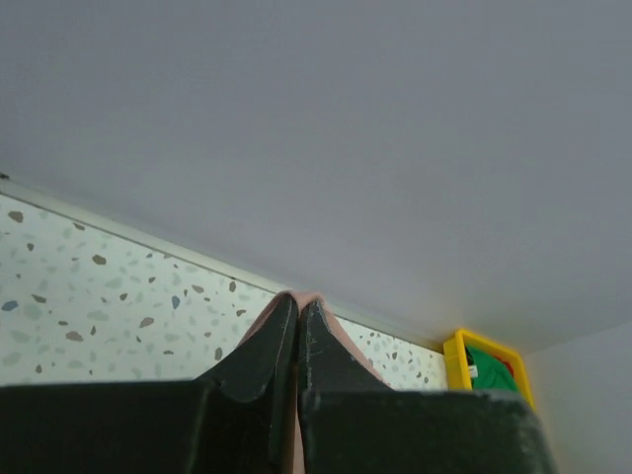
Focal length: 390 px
Q1. I'm trying to tell which is farther from the camera, point (270, 134) or point (129, 252).
A1. point (129, 252)

Q2. Of point (459, 101) and point (35, 451), which lies nearer to the camera?
A2. point (35, 451)

Q3. Give the 3D distance separating point (360, 40) and point (459, 101).
A3. 0.132 m

Q4. Can you tell how far point (360, 40) is from the camera?
A4. 0.380 m

Q5. Which of these is closer to the viewer: point (345, 44) or point (387, 278)?
A5. point (345, 44)

